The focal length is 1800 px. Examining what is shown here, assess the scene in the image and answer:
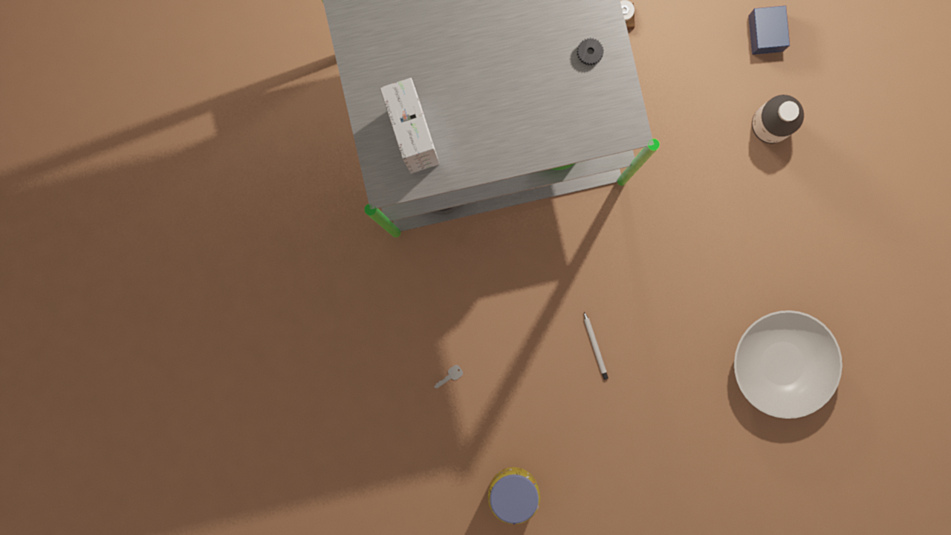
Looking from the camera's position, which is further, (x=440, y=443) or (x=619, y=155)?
(x=440, y=443)

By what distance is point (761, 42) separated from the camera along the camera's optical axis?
2932 mm

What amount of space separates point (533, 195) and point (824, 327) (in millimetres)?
522

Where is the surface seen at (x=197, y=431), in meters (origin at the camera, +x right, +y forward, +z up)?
(-0.464, 2.994, -0.273)

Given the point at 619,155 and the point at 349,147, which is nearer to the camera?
the point at 619,155

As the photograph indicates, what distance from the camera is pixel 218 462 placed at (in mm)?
2992

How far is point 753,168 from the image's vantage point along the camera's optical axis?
299.6cm

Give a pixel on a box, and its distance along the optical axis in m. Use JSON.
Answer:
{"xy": [409, 125], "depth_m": 2.176}

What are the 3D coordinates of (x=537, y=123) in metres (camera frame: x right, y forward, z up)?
(0.082, 2.389, 0.191)

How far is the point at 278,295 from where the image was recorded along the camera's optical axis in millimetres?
2999

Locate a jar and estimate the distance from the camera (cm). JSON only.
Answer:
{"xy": [513, 495], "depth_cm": 286.0}

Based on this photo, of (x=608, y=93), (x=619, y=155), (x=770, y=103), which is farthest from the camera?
(x=770, y=103)

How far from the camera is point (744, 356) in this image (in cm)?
296.1

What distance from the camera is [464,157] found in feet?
7.836

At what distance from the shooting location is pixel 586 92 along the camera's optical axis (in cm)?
238.9

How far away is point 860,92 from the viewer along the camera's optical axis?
9.836ft

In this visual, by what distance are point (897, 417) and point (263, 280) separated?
1079mm

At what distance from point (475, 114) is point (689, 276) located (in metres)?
0.733

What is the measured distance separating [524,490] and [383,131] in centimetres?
73.9
